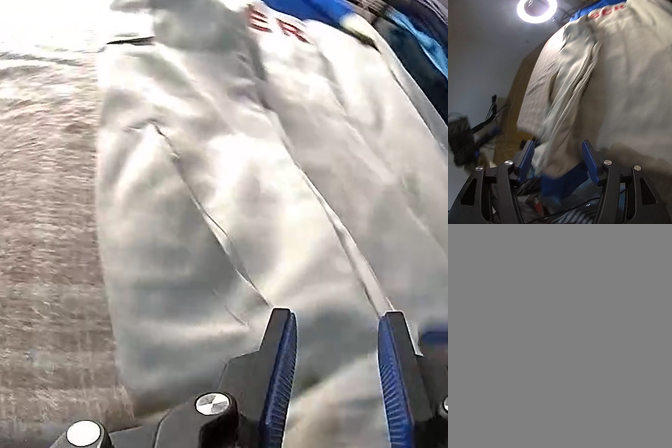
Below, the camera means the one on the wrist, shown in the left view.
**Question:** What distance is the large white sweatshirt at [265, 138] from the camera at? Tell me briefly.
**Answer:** The z-distance from the camera to the large white sweatshirt at [265, 138] is 33.8 centimeters.

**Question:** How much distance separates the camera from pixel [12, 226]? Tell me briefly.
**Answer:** Measured from the camera, pixel [12, 226] is 24.4 centimeters away.

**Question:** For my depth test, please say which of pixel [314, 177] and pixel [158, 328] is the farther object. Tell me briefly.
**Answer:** Between pixel [314, 177] and pixel [158, 328], the more distant from the lens is pixel [314, 177].

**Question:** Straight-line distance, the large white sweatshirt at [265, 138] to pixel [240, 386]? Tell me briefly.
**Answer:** From the large white sweatshirt at [265, 138] to pixel [240, 386] it is 26.9 centimeters.

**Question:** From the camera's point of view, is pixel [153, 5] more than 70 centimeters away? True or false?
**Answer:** false

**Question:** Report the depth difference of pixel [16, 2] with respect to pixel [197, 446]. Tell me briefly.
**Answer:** From the camera, pixel [16, 2] is more distant than pixel [197, 446] by 29.5 centimeters.

